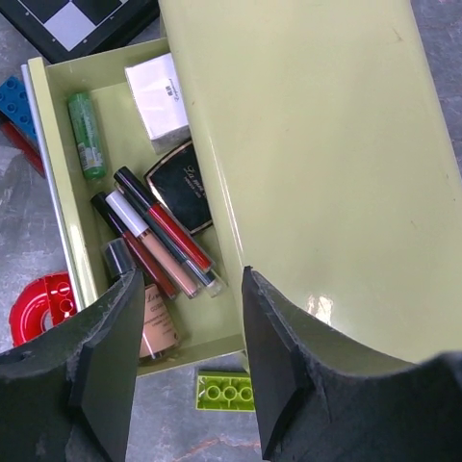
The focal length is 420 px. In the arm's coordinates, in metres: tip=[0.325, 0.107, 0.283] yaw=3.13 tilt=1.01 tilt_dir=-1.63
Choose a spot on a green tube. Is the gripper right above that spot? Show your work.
Green tube: pixel (81, 110)
Spot straight below the gripper: (176, 280)
Error right in the image ≈ -0.078 m
Error up in the image ≈ 0.134 m
Image right, in the arm's axes = (cos(yaw), sin(yaw)) = (cos(3.13), sin(3.13)) = (-1.000, 0.012)
Image up, in the arm's axes = (-sin(yaw), cos(yaw)) = (-0.012, -1.000)
Move = error right * image right + error up * image up = -0.078 * (-1.000, 0.012) + 0.134 * (-0.012, -1.000) = (0.076, -0.135) m
New position = tip + move = (0.325, 0.107) + (0.076, -0.135) = (0.401, -0.028) m
Length of the move = sqrt(0.076^2 + (-0.135)^2) = 0.155 m
Lined up (within 0.02 m)? 0.155 >= 0.02, so no
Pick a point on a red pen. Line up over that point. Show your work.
Red pen: pixel (132, 187)
Spot straight below the gripper: (176, 280)
Error right in the image ≈ -0.035 m
Error up in the image ≈ 0.071 m
Image right, in the arm's axes = (cos(yaw), sin(yaw)) = (cos(3.13), sin(3.13)) = (-1.000, 0.012)
Image up, in the arm's axes = (-sin(yaw), cos(yaw)) = (-0.012, -1.000)
Move = error right * image right + error up * image up = -0.035 * (-1.000, 0.012) + 0.071 * (-0.012, -1.000) = (0.034, -0.071) m
New position = tip + move = (0.325, 0.107) + (0.034, -0.071) = (0.359, 0.036) m
Length of the move = sqrt(0.034^2 + (-0.071)^2) = 0.079 m
Lined up before moving (within 0.02 m)? 0.079 >= 0.02, so no
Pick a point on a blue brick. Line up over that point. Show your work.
Blue brick: pixel (8, 98)
Spot straight below the gripper: (176, 280)
Error right in the image ≈ -0.155 m
Error up in the image ≈ 0.165 m
Image right, in the arm's axes = (cos(yaw), sin(yaw)) = (cos(3.13), sin(3.13)) = (-1.000, 0.012)
Image up, in the arm's axes = (-sin(yaw), cos(yaw)) = (-0.012, -1.000)
Move = error right * image right + error up * image up = -0.155 * (-1.000, 0.012) + 0.165 * (-0.012, -1.000) = (0.153, -0.167) m
New position = tip + move = (0.325, 0.107) + (0.153, -0.167) = (0.478, -0.060) m
Length of the move = sqrt(0.153^2 + (-0.167)^2) = 0.226 m
Lined up before moving (within 0.02 m)? 0.226 >= 0.02, so no
